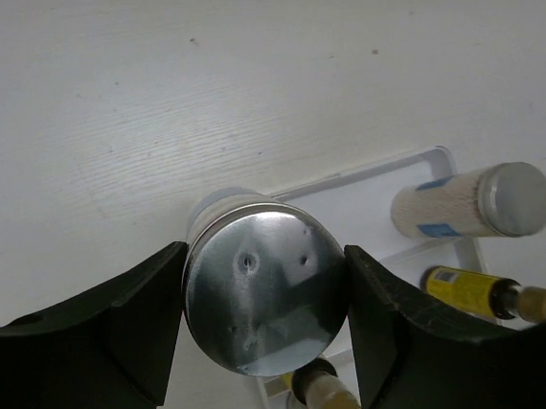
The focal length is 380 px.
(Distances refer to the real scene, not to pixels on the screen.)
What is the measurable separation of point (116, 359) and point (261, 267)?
54 millimetres

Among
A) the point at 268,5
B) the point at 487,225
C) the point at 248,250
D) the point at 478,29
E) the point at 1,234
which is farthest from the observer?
the point at 478,29

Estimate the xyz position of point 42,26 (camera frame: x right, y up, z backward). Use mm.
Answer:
(-219, 170, -360)

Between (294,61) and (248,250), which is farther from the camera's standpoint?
(294,61)

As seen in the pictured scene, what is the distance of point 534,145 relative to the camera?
48.1 centimetres

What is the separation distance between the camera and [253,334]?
4.93 inches

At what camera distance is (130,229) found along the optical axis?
36.5cm

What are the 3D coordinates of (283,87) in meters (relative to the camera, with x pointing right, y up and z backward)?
(0.011, 0.127, -0.410)

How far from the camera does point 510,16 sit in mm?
486

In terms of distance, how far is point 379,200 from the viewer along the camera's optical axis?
0.421m

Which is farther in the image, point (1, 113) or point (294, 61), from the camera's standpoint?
point (294, 61)

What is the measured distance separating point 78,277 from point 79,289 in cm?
1.2

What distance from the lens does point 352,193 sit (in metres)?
0.415

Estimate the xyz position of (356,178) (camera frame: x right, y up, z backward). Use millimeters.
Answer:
(93, 29, -417)

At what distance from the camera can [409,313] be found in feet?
0.260

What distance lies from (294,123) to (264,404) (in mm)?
295

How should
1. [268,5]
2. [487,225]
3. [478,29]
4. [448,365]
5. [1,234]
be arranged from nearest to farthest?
[448,365] < [487,225] < [1,234] < [268,5] < [478,29]

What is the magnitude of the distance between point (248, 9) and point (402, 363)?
41.4 centimetres

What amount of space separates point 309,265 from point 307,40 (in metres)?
0.357

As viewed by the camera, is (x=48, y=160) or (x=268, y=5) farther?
(x=268, y=5)

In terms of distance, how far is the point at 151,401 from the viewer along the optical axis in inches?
4.10

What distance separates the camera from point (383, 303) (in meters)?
0.091

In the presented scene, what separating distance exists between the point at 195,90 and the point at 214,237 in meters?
0.302
